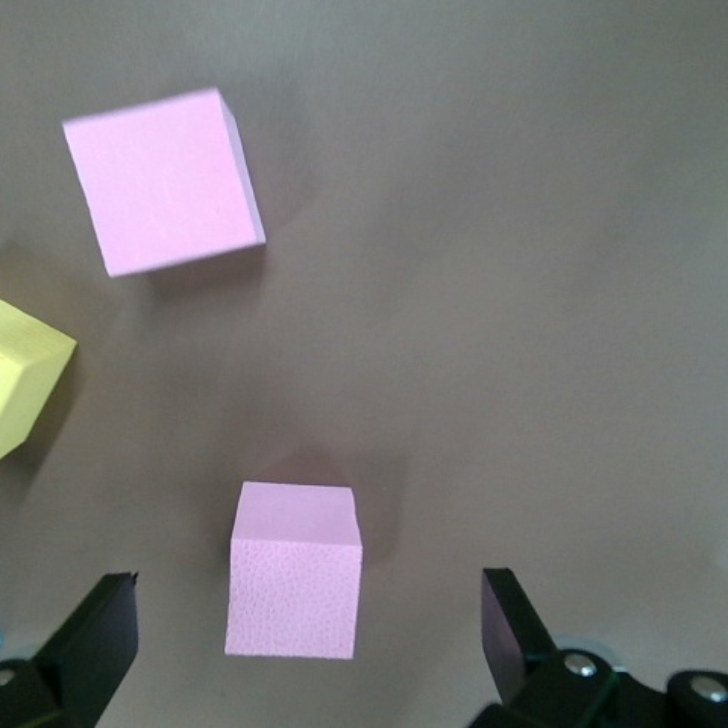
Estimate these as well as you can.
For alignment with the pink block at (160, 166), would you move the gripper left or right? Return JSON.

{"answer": "left"}

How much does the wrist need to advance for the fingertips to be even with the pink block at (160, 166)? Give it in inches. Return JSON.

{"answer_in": 3.2}

